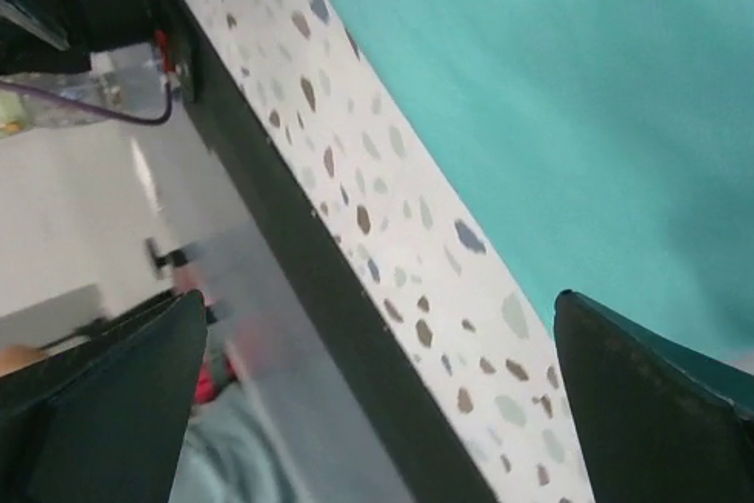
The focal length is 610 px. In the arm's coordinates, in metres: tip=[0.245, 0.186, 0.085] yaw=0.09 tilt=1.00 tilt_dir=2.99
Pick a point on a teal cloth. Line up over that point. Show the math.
Teal cloth: pixel (616, 40)
Going straight down, the gripper lands at: (597, 203)
Gap right in the picture ≈ -0.007 m, after correcting for the viewing angle (in raw pixels, the point is right of the landing spot)
Gap up in the picture ≈ 0.049 m
Picture right, in the arm's axes = (cos(yaw), sin(yaw)) = (cos(0.09), sin(0.09)) = (0.996, 0.090)
Picture up, in the arm's axes = (-sin(yaw), cos(yaw)) = (-0.090, 0.996)
Move = gap right · picture right + gap up · picture up = -0.007 · (0.996, 0.090) + 0.049 · (-0.090, 0.996) = (-0.011, 0.048) m
New position = tip + move = (0.245, 0.186) + (-0.011, 0.048) = (0.234, 0.234) m
Distance to move = √((-0.011)² + 0.048²) = 0.049 m
Lined up before moving (within 0.02 m)? 0.049 ≥ 0.02, so no
